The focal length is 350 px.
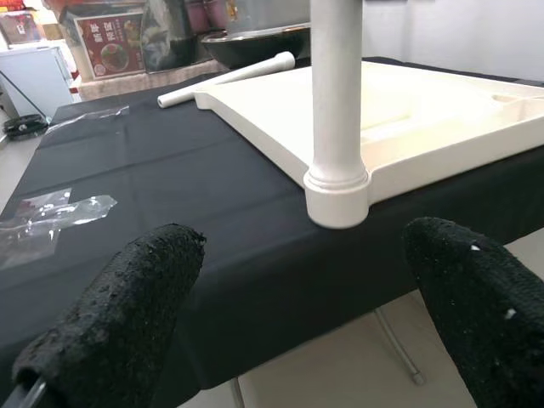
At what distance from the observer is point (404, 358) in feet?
2.739

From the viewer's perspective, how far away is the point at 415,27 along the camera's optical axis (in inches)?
32.44

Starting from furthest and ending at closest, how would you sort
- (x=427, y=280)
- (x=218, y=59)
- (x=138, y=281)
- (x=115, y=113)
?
(x=218, y=59) > (x=115, y=113) > (x=427, y=280) > (x=138, y=281)

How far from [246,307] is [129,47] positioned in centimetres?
120.7

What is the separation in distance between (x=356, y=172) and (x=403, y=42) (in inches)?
29.33

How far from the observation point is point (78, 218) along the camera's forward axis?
364 mm

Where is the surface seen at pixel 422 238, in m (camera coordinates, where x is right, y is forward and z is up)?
(0.040, 0.093, -0.010)

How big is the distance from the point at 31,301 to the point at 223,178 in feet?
0.712

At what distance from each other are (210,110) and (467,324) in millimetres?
651

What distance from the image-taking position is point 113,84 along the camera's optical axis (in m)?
1.185

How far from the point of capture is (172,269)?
0.267 ft

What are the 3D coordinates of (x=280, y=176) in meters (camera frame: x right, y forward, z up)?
(0.007, 0.391, 0.030)

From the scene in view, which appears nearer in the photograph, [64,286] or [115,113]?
[64,286]

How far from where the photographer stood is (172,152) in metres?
0.500

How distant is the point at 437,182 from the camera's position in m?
0.335

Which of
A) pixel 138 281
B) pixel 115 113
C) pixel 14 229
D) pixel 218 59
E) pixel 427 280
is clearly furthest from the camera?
pixel 218 59

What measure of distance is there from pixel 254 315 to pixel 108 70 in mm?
1213

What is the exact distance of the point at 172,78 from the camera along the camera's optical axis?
1249mm

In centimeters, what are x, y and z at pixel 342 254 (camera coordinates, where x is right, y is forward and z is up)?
(5.8, 29.4, -4.4)

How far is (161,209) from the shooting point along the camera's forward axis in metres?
0.359

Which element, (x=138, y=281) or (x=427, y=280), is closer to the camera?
(x=138, y=281)

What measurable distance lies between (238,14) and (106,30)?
0.470m

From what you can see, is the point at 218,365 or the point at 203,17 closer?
the point at 218,365
